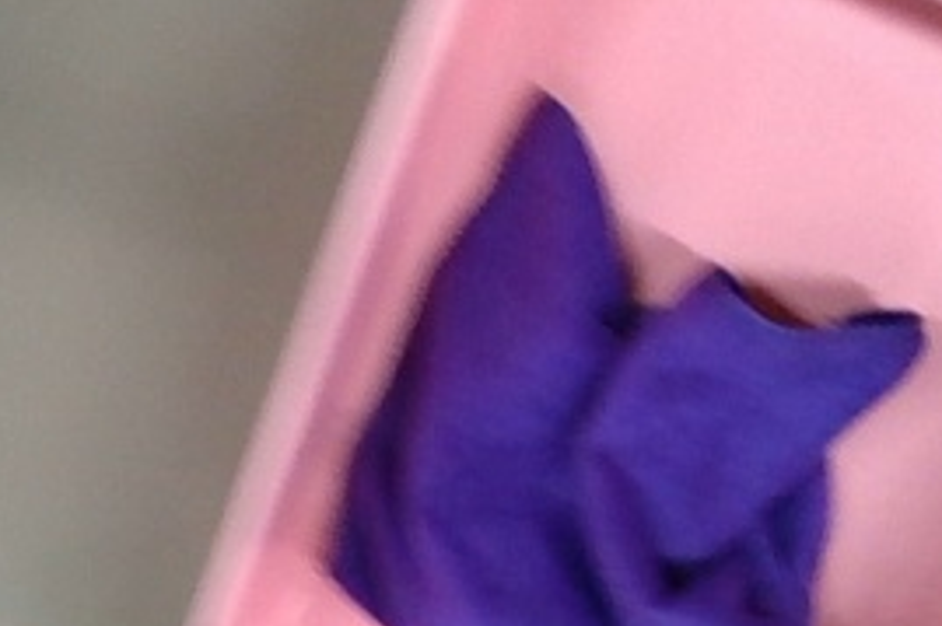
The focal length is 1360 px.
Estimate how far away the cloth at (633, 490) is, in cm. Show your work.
Actual size ≈ 15.6 cm
Edges: (403, 353), (815, 599)
Size in the image = √((815 − 403)² + (599 − 353)²) = 480 px
Depth = focal length × actual size / size in the image = 1360 × 15.6 / 480 = 44.2 cm
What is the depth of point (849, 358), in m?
0.392
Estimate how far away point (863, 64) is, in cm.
38.7
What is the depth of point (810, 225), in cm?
41.1
